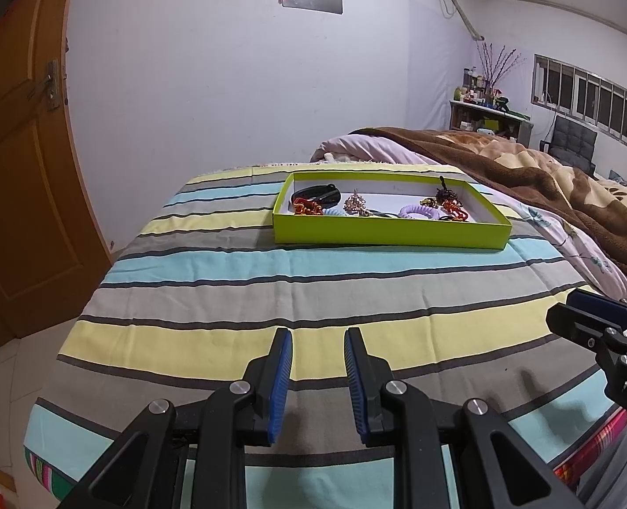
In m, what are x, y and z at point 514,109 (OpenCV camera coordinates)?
(1.901, -1.415, 1.768)

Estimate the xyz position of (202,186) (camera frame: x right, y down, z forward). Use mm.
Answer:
(-207, -128, 465)

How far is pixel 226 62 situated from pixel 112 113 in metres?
0.583

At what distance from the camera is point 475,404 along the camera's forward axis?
62 millimetres

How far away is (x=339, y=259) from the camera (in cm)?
26.6

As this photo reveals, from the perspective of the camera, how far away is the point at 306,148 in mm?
1499

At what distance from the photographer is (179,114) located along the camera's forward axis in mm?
1031

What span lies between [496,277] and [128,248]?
0.438 metres

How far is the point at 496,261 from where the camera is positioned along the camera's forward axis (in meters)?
0.257

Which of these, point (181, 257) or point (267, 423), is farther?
point (181, 257)

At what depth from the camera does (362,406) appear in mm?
73

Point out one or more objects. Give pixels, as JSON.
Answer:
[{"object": "wooden door", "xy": [20, 178]}, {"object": "brown blanket", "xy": [558, 195]}]

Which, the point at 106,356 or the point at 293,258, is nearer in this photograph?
the point at 106,356

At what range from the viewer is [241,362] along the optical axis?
171 millimetres

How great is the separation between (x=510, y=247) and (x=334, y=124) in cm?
146.9

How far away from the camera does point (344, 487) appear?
0.099m

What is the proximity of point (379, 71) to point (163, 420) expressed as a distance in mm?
1966

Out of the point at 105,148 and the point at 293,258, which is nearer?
the point at 293,258
